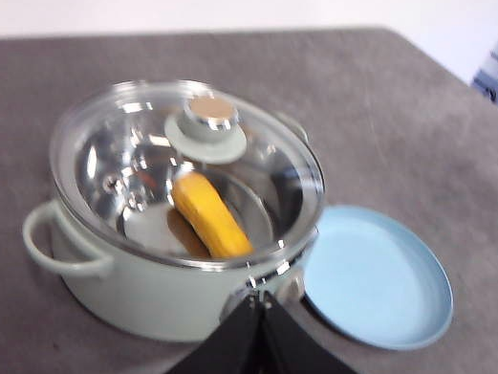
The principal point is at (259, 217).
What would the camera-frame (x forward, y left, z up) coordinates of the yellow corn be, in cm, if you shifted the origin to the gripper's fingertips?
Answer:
(30.2, 6.1, 4.2)
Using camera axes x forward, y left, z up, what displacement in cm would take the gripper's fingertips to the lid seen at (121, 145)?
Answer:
(29.4, 13.5, 9.7)
